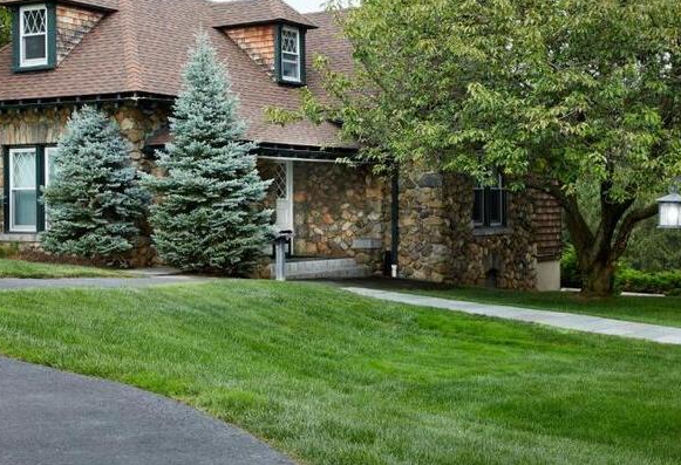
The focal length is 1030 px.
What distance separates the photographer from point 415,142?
18352mm

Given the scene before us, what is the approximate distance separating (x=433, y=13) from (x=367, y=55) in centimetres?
254

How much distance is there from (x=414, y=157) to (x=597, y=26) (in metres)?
3.86

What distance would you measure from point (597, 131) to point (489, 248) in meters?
9.08

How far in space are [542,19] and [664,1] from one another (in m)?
1.85

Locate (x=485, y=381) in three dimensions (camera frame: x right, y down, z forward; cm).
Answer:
(161, 165, 1152)

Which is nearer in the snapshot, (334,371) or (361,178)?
(334,371)

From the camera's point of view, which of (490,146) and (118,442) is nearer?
(118,442)

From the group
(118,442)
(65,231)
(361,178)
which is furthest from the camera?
(361,178)

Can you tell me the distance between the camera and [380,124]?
1968cm

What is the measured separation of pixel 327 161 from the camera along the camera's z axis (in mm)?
22293

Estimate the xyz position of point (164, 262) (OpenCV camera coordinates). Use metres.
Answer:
(-3.43, 0.59, 19.91)

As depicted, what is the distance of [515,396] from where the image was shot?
10738 mm

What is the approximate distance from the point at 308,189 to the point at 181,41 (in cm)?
450

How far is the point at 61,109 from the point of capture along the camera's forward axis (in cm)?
2112

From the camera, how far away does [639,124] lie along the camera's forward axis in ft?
52.9

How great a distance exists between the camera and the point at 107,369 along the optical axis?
883 cm

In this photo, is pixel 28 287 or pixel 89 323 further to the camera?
pixel 28 287

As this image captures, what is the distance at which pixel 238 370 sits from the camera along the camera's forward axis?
9933mm

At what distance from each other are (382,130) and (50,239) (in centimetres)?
692

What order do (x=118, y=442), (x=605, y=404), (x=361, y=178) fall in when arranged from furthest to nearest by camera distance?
1. (x=361, y=178)
2. (x=605, y=404)
3. (x=118, y=442)

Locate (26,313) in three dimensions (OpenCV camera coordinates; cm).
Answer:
(-345, 89, 1116)

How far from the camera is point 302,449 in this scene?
21.7 ft
